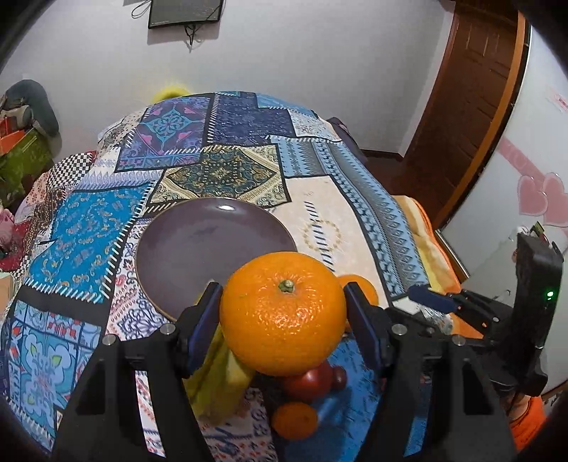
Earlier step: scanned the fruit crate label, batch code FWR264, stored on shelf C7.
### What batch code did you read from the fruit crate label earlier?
The batch code was FWR264.

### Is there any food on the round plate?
No, the plate is empty.

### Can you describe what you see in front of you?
My gripper is holding an orange fruit above a table covered with a mostly blue patchwork cloth. An empty dark plate sits on the cloth, with more fruit behind and below the one I'm holding. Another black robot arm is on the right, and there is a brown door in the background.

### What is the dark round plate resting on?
The patchwork cloth

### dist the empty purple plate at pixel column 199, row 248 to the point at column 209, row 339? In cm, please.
18.8

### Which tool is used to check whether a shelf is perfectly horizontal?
A spirit level

